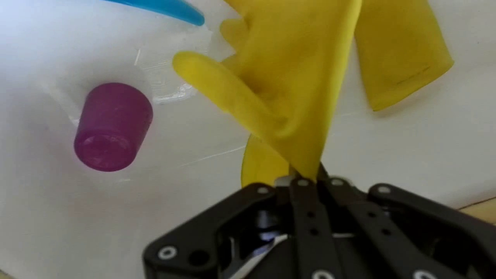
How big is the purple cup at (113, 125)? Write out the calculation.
Physical span ≈ 10.2 cm
Edge pixels: (99, 170), (127, 84)
Span in pixels = sqrt((127 - 99)^2 + (170 - 84)^2) = 90 px
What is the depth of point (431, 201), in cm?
11.3
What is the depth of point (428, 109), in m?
0.44
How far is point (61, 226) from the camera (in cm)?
31.8
